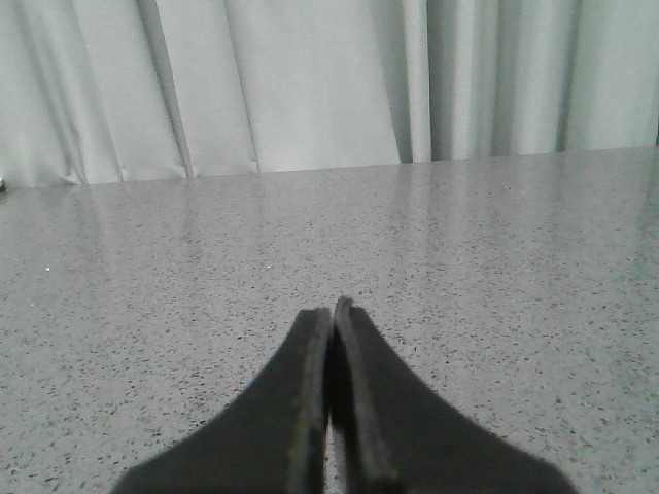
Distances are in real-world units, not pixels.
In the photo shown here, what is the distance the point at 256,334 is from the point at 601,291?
0.730ft

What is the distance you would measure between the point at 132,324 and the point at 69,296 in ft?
0.26

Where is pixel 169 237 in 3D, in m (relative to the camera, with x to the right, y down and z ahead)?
(-0.151, 0.012, 0.475)

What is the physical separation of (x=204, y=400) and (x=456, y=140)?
1.816ft

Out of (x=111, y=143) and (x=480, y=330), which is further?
(x=111, y=143)

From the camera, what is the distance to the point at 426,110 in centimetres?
68.1

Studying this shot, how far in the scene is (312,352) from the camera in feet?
0.32

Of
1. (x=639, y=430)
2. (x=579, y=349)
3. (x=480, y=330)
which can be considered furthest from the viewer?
(x=480, y=330)

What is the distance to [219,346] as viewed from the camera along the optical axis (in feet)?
0.97

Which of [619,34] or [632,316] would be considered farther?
[619,34]

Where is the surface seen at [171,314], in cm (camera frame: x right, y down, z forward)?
(-10.5, 6.0, 33.6)

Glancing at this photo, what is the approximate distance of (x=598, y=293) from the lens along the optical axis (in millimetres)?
327

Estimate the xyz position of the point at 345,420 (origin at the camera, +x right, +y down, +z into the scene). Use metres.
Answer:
(0.003, 0.035, 0.089)

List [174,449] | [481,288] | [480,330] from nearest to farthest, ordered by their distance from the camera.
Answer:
[174,449] < [480,330] < [481,288]

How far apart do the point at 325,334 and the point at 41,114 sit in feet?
2.25

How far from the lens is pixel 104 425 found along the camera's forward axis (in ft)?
0.79

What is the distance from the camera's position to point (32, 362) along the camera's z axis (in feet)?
0.96

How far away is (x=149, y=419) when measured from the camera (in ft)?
0.80

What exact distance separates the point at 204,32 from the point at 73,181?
27.4 cm

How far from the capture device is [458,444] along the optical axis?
0.07m

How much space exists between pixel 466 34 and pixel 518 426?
55.0 cm

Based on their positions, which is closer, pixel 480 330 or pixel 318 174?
pixel 480 330

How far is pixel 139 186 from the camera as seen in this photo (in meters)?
0.66
